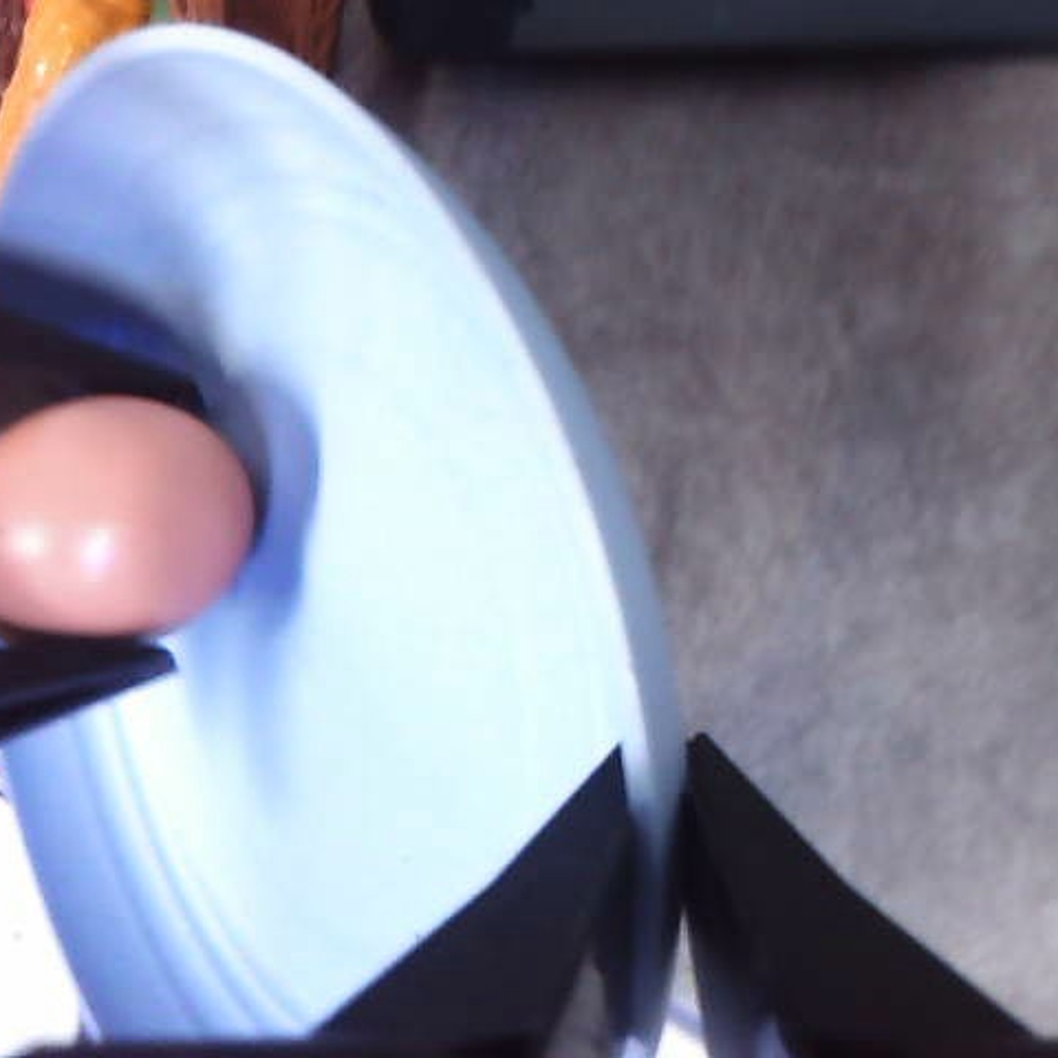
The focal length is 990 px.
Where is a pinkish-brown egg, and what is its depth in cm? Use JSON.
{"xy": [102, 516], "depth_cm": 15.7}
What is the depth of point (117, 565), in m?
0.158
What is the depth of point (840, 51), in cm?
20.9
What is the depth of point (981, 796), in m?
0.194
